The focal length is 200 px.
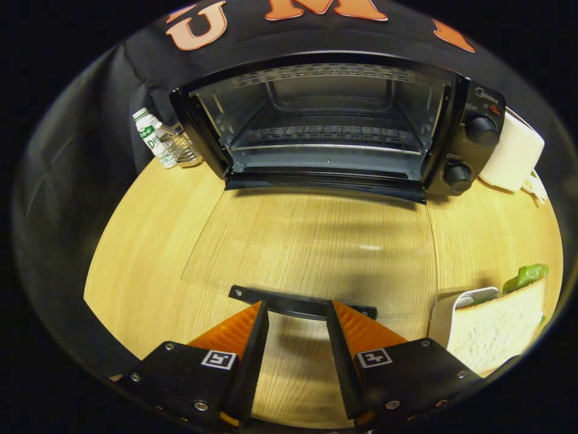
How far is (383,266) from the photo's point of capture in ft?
0.648

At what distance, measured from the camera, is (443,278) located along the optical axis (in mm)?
170

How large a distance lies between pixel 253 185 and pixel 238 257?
113mm

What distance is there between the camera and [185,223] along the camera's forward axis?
30.0cm

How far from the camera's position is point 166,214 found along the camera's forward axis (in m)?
0.329

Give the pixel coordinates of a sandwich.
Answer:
[498, 328]

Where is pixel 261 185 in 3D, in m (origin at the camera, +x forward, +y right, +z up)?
(0.268, -0.039, 0.049)

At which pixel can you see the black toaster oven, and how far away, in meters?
(337, 120), 0.296 meters

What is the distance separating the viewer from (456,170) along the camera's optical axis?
0.495 feet

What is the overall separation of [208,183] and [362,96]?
14.04 inches

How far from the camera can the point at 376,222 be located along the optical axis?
226 mm

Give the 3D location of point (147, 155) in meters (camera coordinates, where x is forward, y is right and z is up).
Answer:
(0.700, -0.658, 0.332)

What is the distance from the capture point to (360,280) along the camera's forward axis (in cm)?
19.6

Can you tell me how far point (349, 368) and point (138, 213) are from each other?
49.4 cm

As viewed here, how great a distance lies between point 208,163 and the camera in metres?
0.256

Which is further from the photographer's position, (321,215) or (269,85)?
(269,85)

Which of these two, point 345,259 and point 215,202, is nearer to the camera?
point 345,259

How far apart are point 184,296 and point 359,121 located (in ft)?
1.345

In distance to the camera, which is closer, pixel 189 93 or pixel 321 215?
pixel 189 93
